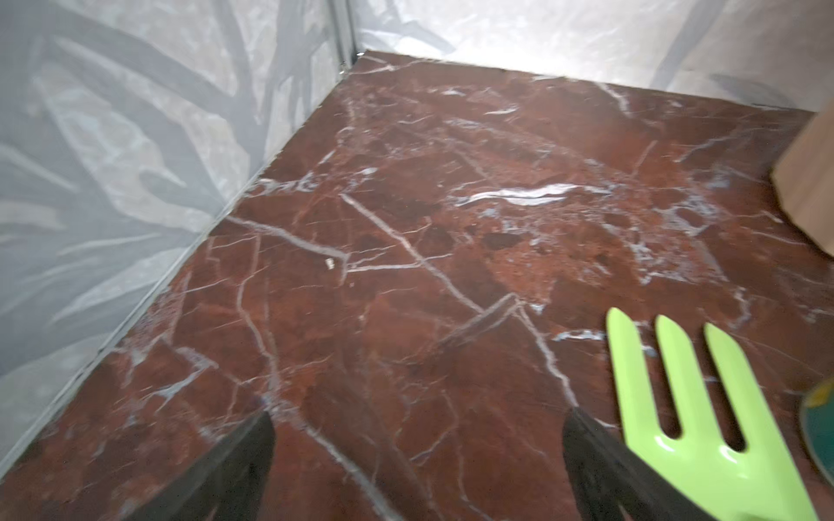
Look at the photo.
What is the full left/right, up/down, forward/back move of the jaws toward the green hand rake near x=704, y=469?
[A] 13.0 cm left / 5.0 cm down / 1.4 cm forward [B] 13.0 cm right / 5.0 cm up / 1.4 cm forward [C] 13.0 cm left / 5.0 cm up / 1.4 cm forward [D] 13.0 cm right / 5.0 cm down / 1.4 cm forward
[D] 13.0 cm right / 5.0 cm down / 1.4 cm forward
